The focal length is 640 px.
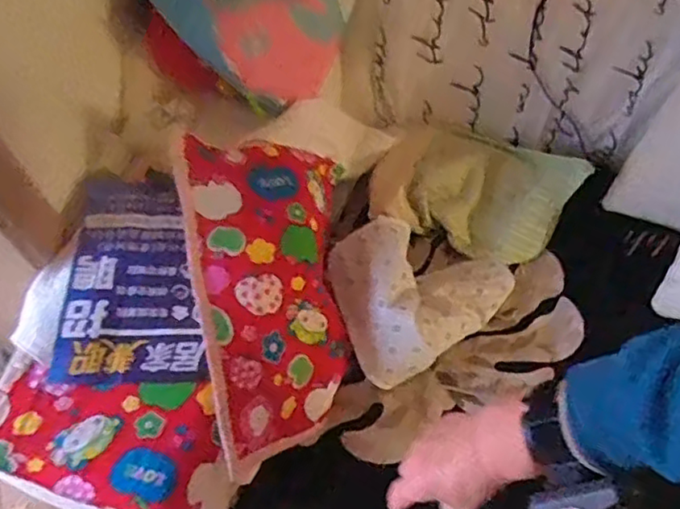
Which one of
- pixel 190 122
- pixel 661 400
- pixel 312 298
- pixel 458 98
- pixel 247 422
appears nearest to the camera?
pixel 661 400

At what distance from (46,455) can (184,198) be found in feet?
1.120

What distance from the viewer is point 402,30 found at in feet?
3.280

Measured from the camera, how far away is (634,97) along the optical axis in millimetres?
989

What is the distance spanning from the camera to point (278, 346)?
2.616 feet

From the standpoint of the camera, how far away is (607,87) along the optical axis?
0.990 m

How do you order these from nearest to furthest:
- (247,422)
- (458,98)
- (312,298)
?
(247,422), (312,298), (458,98)

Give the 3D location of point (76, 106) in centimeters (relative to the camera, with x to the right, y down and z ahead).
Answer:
(-42.4, -23.7, 103.1)

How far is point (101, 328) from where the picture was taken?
766 millimetres

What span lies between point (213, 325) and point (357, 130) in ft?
1.474

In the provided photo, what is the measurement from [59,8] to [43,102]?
147mm

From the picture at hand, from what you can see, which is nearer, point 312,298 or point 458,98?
point 312,298

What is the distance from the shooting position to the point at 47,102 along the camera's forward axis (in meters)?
1.025

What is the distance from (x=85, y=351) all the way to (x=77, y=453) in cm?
11.7

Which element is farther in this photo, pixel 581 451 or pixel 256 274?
pixel 256 274

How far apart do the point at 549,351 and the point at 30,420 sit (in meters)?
0.669

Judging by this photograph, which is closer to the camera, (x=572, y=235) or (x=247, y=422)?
(x=247, y=422)

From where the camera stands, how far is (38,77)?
1.012 m

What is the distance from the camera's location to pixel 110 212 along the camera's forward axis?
84.4cm

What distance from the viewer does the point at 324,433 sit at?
2.859 feet

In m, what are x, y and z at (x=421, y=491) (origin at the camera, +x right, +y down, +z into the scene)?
(0.066, 0.191, 0.518)

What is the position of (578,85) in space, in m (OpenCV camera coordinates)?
(0.370, -0.262, 0.997)

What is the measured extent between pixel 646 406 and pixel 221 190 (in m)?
0.584
